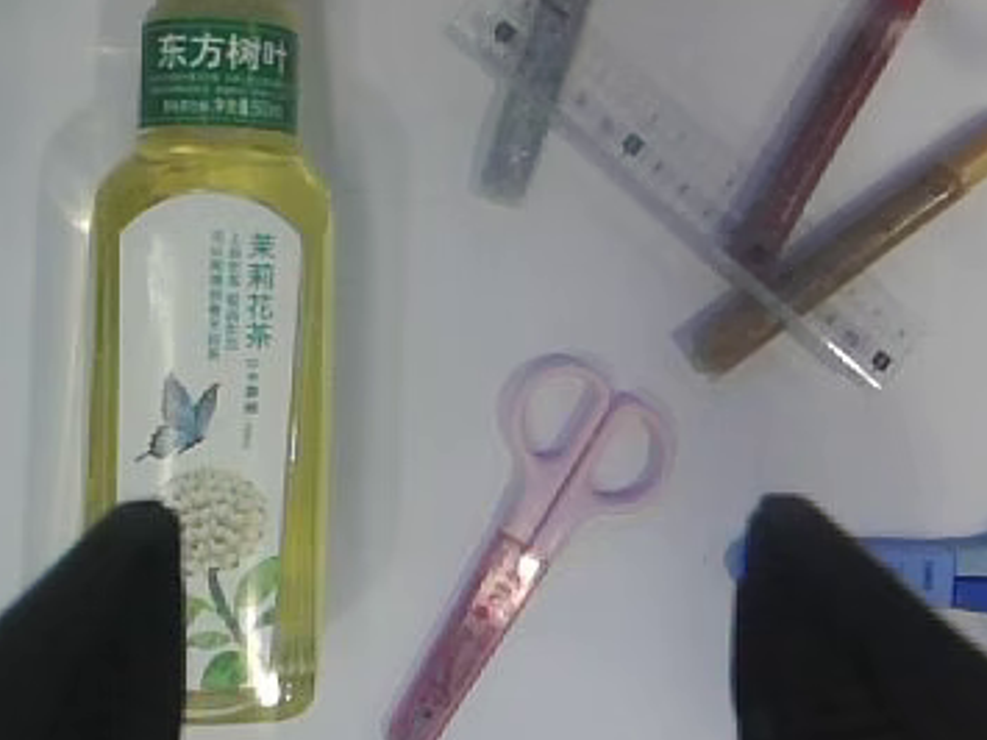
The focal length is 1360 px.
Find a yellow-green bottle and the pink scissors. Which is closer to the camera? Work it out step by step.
Yellow-green bottle: pixel (209, 223), depth ≈ 33.0 cm
Pink scissors: pixel (557, 493), depth ≈ 40.4 cm
Depths: 33.0 < 40.4
Closer: yellow-green bottle
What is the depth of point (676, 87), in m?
0.415
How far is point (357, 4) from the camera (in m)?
0.400
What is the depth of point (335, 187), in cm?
39.8
